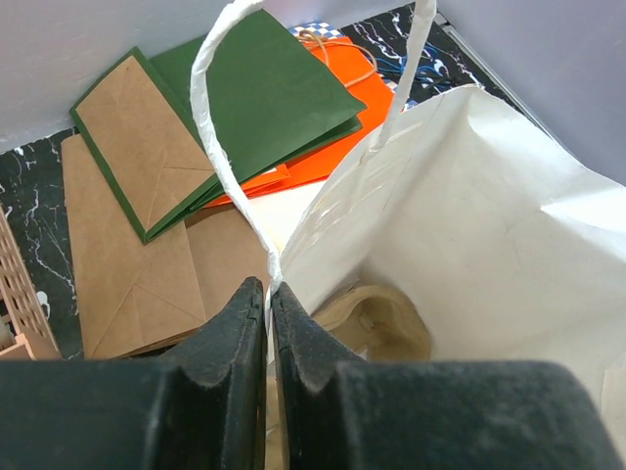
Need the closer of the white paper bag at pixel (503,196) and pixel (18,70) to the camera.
the white paper bag at pixel (503,196)
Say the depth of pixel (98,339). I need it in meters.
0.356 meters
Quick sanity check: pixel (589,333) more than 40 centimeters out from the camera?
nope
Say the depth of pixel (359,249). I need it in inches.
10.9 inches
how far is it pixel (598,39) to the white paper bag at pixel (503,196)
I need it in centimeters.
51.2 centimeters
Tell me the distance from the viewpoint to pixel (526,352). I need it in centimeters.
24.8 centimeters
